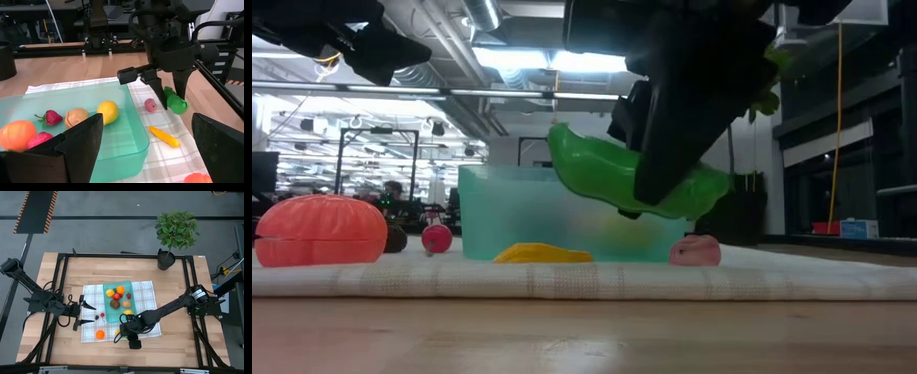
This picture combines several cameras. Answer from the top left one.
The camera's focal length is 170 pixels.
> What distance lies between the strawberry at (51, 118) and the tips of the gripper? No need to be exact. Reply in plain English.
Measured at the fingertips, my distance to the strawberry at (51, 118) is 28 centimeters.
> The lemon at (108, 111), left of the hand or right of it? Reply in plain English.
To reach the lemon at (108, 111), the hand has to go left.
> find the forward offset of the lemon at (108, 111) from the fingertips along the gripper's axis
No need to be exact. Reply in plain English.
For the fingertips to be even with the lemon at (108, 111), the arm must advance 20 centimeters.
